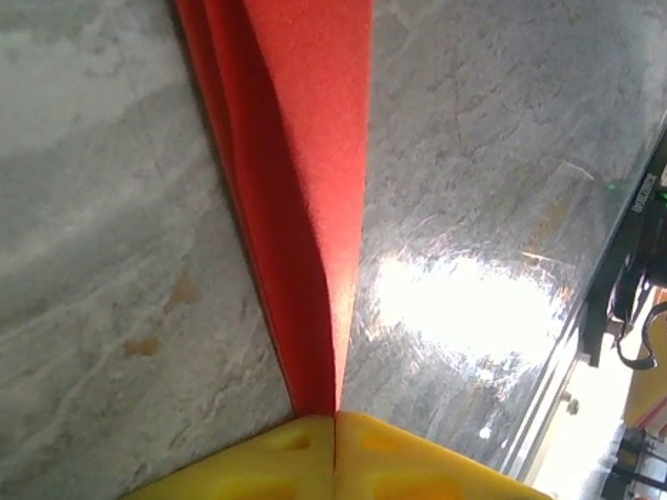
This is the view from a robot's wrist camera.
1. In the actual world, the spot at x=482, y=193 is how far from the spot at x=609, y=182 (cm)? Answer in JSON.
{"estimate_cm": 17.1}
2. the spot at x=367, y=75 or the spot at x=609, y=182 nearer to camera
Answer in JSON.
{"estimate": "spot at x=367, y=75"}
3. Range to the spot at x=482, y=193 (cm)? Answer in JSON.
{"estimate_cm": 13.9}
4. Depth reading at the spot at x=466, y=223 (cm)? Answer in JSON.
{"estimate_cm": 13.4}
